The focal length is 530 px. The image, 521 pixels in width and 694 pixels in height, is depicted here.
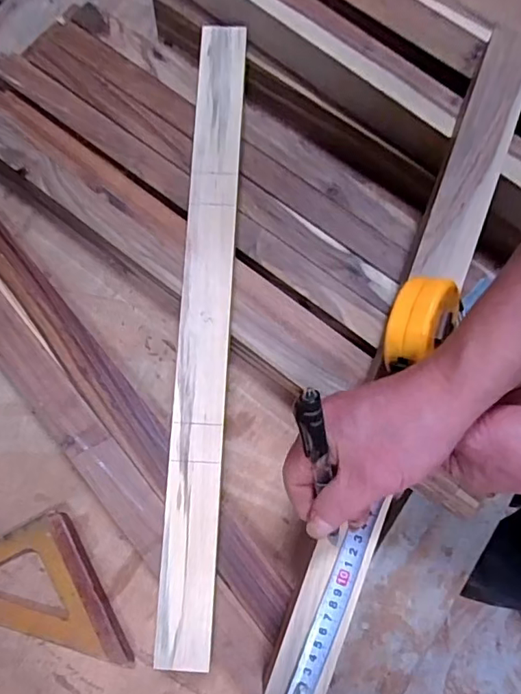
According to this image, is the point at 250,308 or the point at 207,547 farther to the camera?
the point at 250,308

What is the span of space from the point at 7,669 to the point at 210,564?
206mm

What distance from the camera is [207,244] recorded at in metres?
0.454

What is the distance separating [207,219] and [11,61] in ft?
0.940

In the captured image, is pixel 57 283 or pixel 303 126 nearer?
pixel 57 283

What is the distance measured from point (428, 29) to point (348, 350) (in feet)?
0.991

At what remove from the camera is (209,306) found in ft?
1.440

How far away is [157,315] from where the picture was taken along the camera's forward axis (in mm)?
523

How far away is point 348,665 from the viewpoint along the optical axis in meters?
0.415

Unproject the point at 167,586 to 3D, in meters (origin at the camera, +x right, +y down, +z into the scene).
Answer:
(-0.069, 0.178, 0.361)

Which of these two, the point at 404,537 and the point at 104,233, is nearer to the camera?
the point at 404,537

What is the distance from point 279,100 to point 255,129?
0.062 metres

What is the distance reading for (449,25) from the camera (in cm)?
55.2

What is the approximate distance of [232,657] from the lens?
375 mm

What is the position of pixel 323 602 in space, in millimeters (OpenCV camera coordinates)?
(45, 185, 355)

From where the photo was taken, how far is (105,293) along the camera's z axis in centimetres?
53.0

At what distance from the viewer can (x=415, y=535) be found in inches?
18.22

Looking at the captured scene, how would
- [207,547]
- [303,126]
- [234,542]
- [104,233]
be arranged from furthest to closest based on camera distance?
[303,126]
[104,233]
[234,542]
[207,547]

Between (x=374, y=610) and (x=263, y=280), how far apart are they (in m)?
0.308

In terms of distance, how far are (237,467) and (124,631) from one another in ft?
0.561

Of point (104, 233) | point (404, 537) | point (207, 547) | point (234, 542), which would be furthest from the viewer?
point (104, 233)

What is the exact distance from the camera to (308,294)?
494 millimetres

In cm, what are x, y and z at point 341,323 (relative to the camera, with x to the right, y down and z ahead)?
(7.1, -1.5, 48.5)
